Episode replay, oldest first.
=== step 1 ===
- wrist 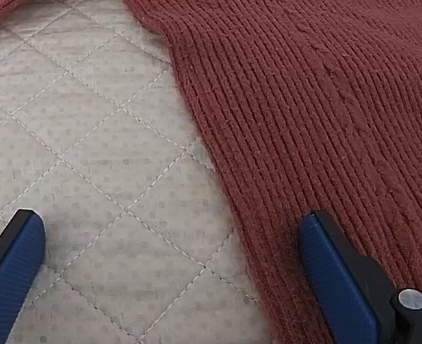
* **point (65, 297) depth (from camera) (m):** 0.111
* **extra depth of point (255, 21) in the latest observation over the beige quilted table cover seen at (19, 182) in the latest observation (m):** 0.039
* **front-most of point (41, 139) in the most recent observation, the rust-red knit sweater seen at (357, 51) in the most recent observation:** point (41, 139) in the most recent observation
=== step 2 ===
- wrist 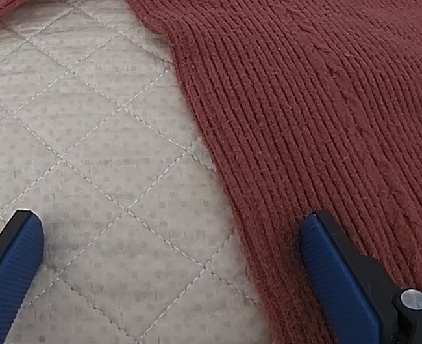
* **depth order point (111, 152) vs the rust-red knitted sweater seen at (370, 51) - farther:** rust-red knitted sweater seen at (370, 51)
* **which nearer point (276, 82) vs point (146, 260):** point (146, 260)
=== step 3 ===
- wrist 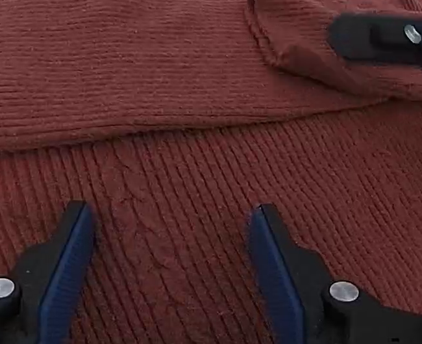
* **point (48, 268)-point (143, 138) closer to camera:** point (48, 268)
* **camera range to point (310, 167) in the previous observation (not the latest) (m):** 0.136
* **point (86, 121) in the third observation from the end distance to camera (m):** 0.143
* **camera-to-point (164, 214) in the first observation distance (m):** 0.129
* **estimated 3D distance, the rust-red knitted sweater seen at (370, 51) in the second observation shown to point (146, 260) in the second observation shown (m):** 0.127
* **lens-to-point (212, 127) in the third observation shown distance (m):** 0.156
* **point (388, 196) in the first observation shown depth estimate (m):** 0.132
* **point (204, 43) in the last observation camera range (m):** 0.179
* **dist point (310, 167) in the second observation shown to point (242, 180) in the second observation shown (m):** 0.024
